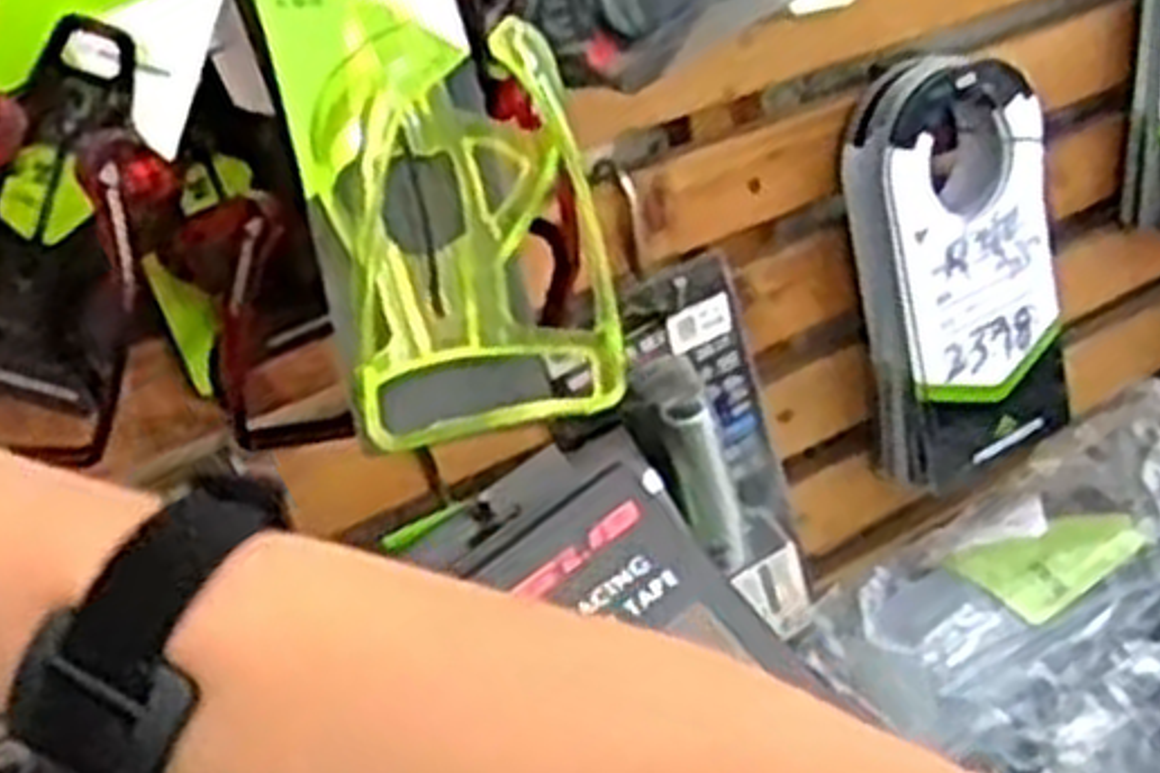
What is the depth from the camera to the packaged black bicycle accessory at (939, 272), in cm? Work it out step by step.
Opposite edges: (930, 55), (969, 479)
Actual span across the view ≈ 21.2 cm
Apparent span = √((969 - 930)² + (479 - 55)²) = 426 px
Focal length ≈ 1670 px
Depth = focal length · actual span / apparent span = 1670 · 21.2 / 426 = 83.1 cm
